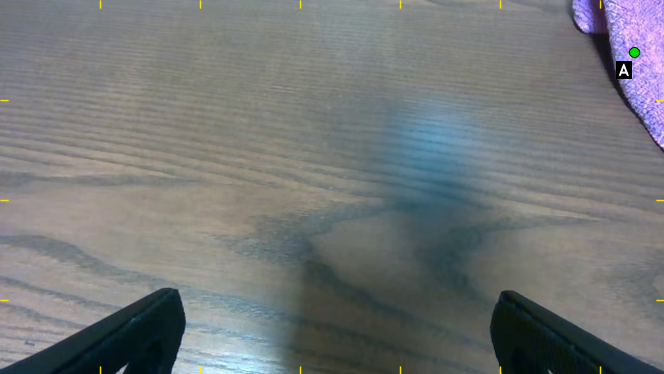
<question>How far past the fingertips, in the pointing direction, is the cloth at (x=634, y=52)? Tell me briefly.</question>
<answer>Along the tool axis, the cloth at (x=634, y=52) sits beyond the tool tip by 19.6 centimetres.</answer>
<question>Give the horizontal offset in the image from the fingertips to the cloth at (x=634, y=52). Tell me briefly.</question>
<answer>The left/right gap between the gripper fingers and the cloth at (x=634, y=52) measures 22.2 centimetres right.</answer>
